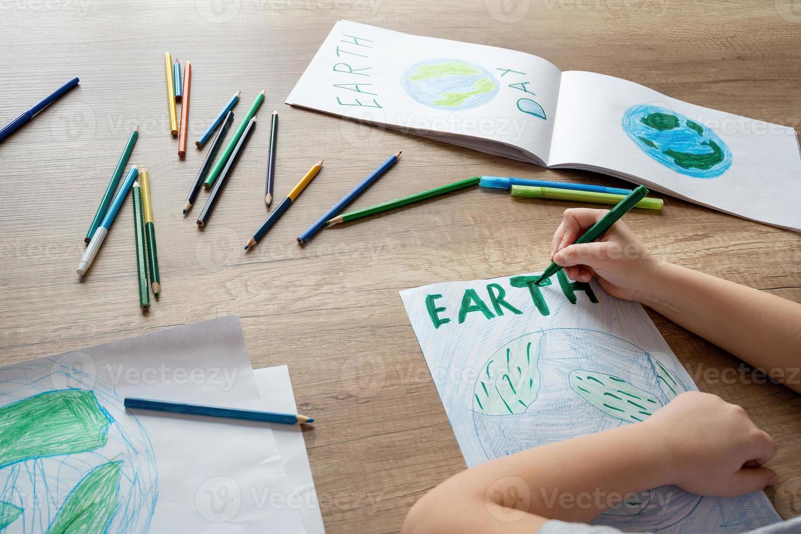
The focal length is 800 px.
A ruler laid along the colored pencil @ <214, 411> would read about 6 in.
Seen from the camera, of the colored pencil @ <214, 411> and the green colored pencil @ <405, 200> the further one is the green colored pencil.
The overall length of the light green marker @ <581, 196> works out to 7 in.
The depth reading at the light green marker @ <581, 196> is 35 in.
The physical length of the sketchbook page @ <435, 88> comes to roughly 12 in.
